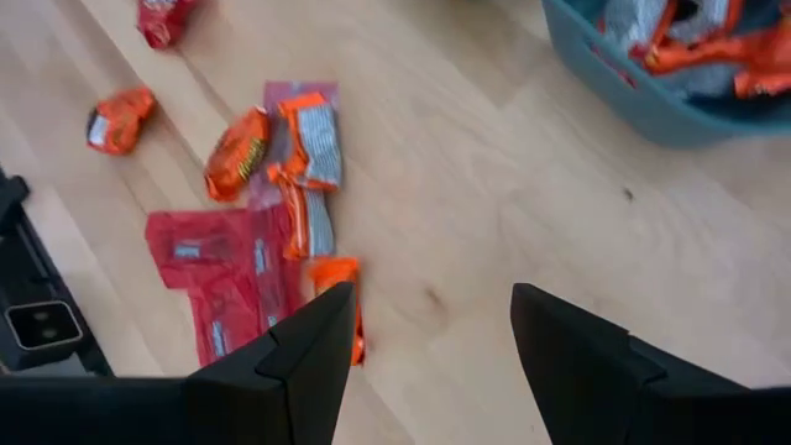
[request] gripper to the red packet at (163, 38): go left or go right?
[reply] Left, that's it.
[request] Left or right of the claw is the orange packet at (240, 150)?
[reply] I'm going with left.
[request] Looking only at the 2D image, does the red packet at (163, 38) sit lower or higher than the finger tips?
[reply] The red packet at (163, 38) is higher in the 2D image.
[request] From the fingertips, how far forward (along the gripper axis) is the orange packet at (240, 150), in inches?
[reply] 7.9 in.
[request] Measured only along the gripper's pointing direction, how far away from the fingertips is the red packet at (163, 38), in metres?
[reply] Still 0.282 m.
